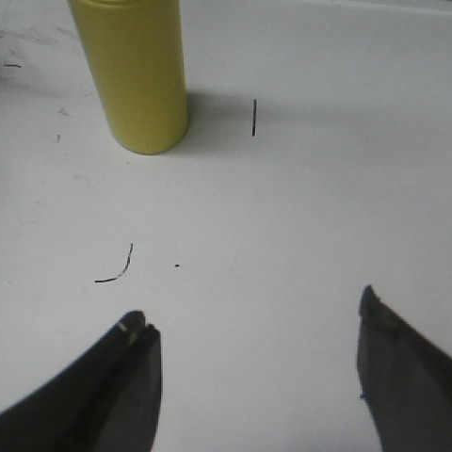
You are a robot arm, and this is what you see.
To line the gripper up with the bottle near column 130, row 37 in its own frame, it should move 7 cm to the left and 7 cm up.
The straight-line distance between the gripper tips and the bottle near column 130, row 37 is 21 cm.
